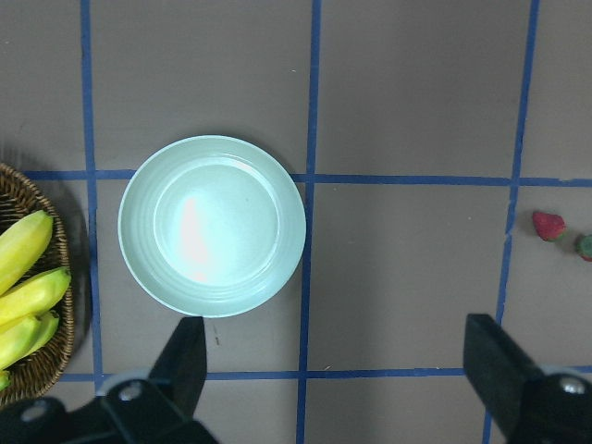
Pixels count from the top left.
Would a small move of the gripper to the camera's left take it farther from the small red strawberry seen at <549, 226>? yes
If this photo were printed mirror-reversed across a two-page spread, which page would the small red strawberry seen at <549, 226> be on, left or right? left
